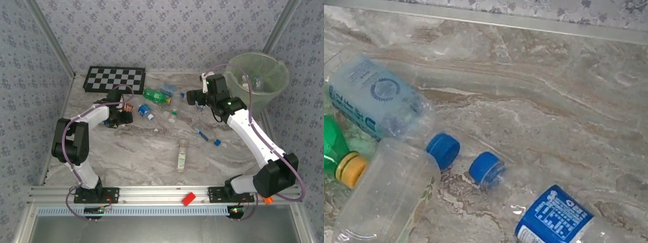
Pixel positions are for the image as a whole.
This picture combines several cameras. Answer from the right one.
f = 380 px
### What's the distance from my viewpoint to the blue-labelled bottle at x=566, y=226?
approximately 293 mm

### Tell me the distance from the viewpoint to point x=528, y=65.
approximately 458 mm

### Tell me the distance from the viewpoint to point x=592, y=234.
approximately 290 mm

